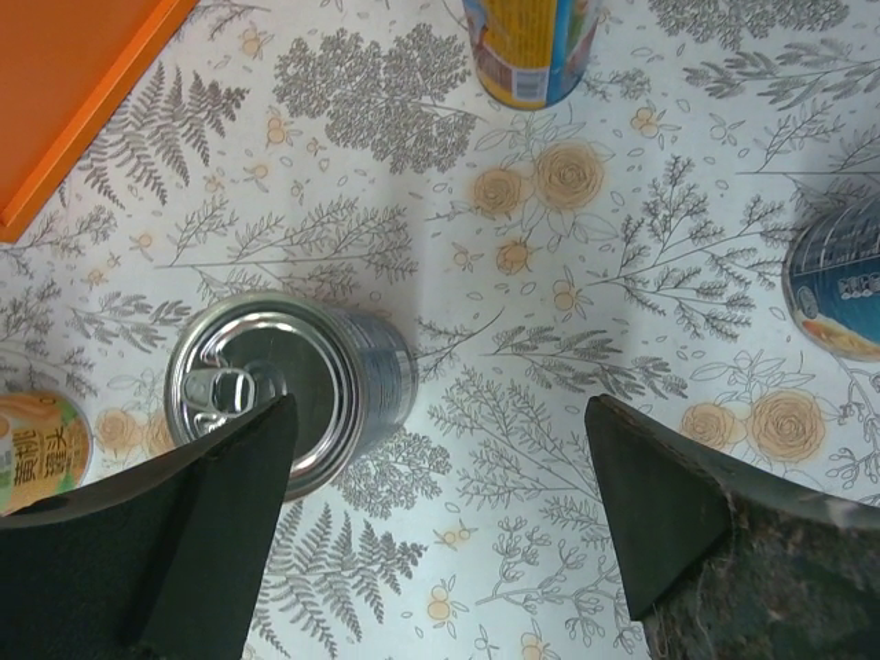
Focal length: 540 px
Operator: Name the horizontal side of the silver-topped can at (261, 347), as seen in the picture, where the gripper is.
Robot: Right.
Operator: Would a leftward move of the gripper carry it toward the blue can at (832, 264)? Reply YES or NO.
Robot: NO.
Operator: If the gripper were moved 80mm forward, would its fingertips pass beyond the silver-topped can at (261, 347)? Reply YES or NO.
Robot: YES.
